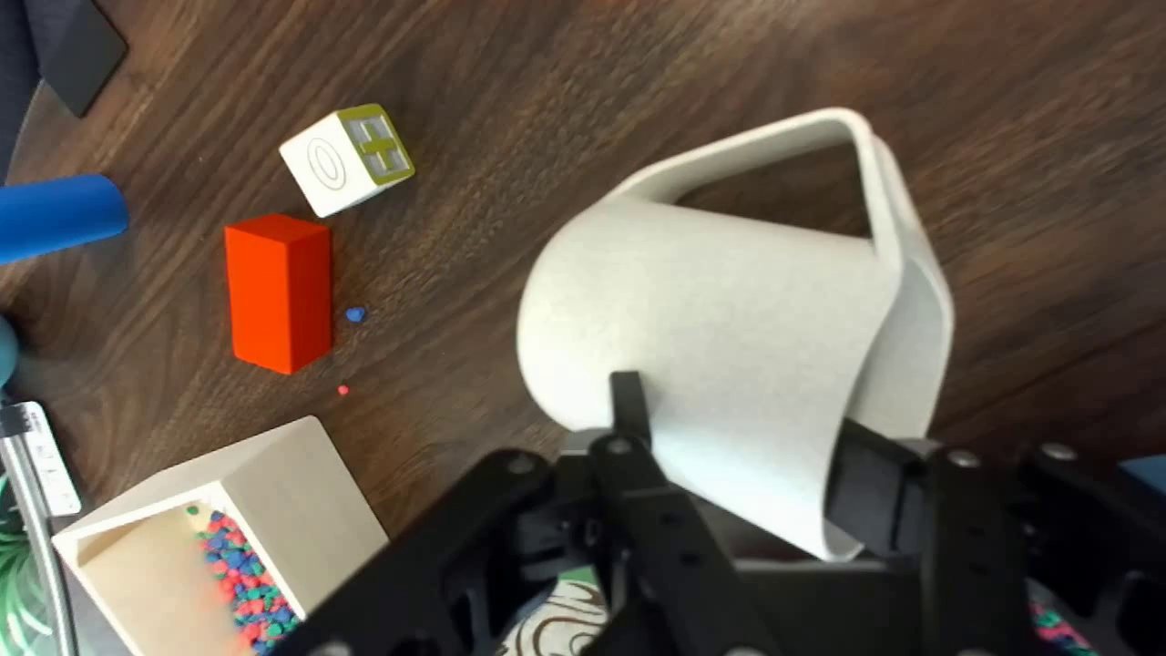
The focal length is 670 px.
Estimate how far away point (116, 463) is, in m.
0.41
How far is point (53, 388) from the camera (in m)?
0.40
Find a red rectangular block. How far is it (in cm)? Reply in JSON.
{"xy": [273, 295], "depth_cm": 28.3}
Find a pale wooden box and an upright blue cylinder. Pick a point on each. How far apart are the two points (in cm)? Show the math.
Pale wooden box: at (301, 510), depth ≈ 31.7 cm
Upright blue cylinder: at (59, 219), depth ≈ 30.0 cm
Difference in the image plane ≈ 16.9 cm
Depth difference = 31.7 − 30.0 = 1.7 cm
Straight-line distance = √(difference in the image plane² + depth difference²) = √(16.9² + 1.7²) = 17.0 cm
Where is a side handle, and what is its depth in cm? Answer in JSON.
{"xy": [765, 150], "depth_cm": 22.4}
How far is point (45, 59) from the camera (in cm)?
30.8
